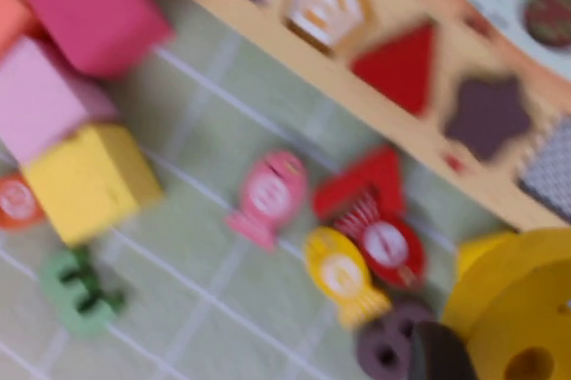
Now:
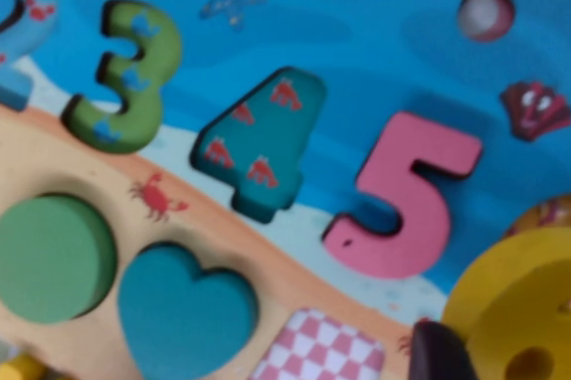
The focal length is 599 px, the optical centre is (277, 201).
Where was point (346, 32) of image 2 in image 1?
out of view
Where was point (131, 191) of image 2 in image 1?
out of view
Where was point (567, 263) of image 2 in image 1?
moved
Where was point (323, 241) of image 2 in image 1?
out of view
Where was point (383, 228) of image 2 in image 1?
out of view
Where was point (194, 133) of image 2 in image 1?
out of view
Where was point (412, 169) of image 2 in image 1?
out of view
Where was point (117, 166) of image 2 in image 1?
out of view
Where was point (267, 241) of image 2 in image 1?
out of view
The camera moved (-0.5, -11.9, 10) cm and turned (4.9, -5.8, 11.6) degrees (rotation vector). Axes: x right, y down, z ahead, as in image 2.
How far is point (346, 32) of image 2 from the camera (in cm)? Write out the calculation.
In image 1: out of view, so can't triangulate
Depth ≈ 15.2 cm
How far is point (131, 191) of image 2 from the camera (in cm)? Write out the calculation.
In image 1: out of view, so can't triangulate
Depth ≈ 16.8 cm
